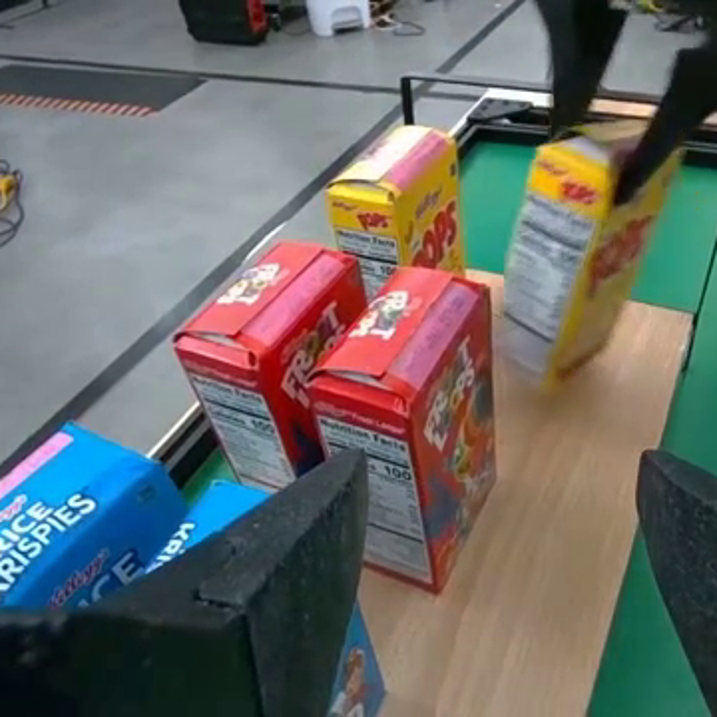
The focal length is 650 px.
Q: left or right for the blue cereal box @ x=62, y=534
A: Left
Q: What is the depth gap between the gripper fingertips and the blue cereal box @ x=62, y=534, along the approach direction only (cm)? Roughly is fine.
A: Roughly 5cm
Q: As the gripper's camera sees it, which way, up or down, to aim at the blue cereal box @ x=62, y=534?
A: Down
